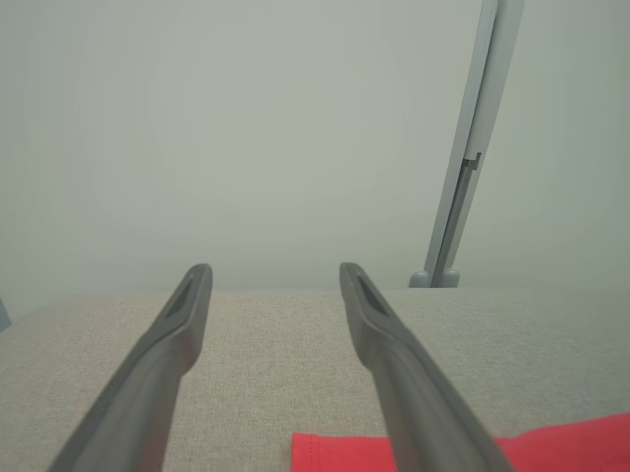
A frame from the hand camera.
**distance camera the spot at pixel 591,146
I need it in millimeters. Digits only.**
690

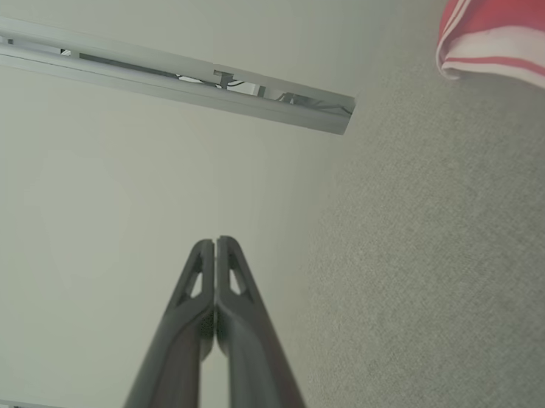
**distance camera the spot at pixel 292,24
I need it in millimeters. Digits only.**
613

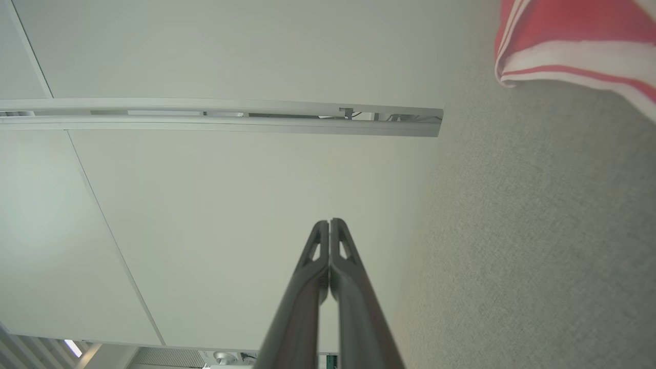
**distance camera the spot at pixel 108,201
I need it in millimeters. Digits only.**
774

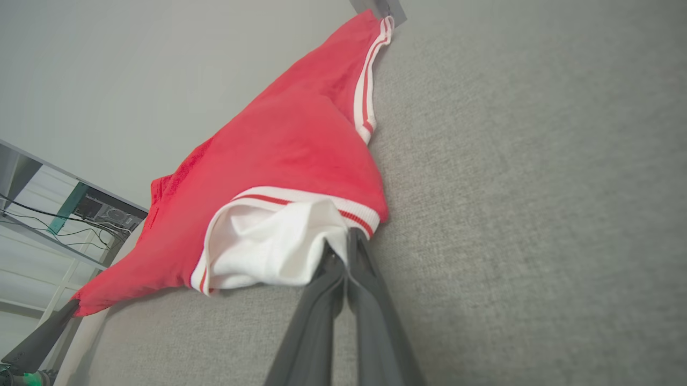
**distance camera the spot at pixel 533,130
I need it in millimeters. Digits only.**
97

